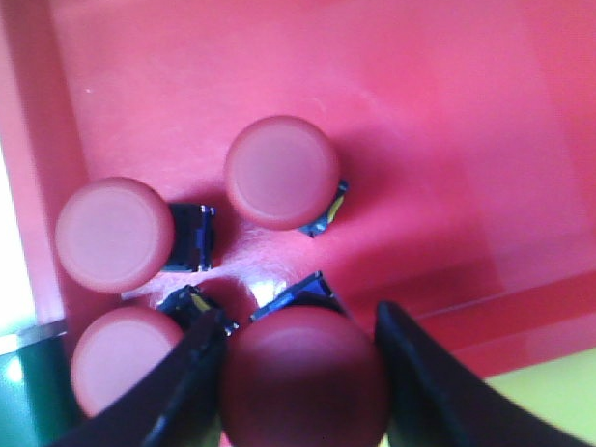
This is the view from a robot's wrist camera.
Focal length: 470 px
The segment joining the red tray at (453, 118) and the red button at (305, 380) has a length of 17.6 cm.
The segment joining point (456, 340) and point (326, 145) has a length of 10.3 cm.
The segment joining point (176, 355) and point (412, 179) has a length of 16.6 cm.
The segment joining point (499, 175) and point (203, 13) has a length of 16.7 cm.
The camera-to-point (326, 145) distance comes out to 15.7 cm.
